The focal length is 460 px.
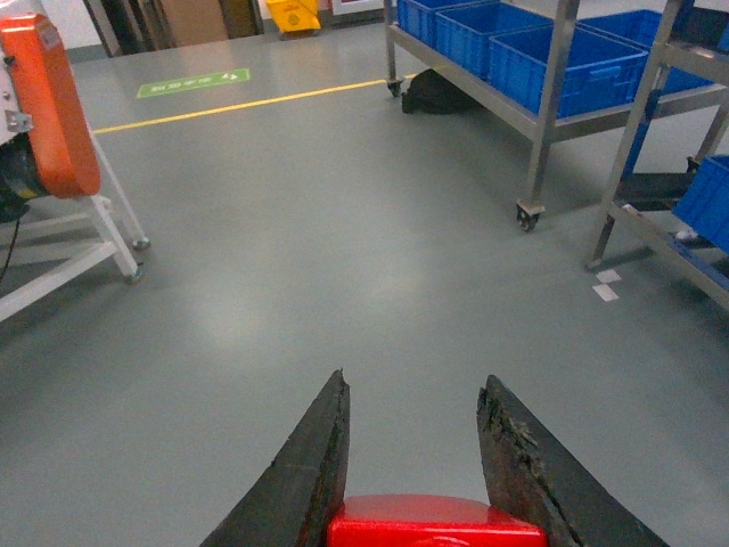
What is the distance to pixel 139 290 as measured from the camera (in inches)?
62.46

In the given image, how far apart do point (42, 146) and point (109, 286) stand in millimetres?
597

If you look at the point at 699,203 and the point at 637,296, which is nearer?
the point at 699,203

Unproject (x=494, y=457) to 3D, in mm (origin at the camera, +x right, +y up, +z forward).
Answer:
(23, -33, 86)

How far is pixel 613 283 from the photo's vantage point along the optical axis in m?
1.430

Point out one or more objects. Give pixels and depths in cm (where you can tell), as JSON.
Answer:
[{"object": "red block", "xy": [433, 519]}, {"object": "shelf", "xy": [550, 89], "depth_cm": 131.5}]

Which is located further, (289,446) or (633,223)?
(633,223)

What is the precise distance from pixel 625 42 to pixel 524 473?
1.862 metres

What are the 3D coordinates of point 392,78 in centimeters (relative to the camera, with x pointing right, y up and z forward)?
(12.2, 121.7, 266.9)

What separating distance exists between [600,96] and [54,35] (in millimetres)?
1561

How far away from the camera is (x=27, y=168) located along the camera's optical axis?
3.773 feet

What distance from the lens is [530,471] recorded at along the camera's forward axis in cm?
7.2

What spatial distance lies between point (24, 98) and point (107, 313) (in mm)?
683

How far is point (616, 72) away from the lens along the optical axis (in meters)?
1.389

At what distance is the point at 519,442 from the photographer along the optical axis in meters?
0.076

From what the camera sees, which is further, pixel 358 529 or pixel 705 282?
pixel 705 282

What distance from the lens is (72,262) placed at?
1430 millimetres

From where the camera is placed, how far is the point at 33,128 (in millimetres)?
1127
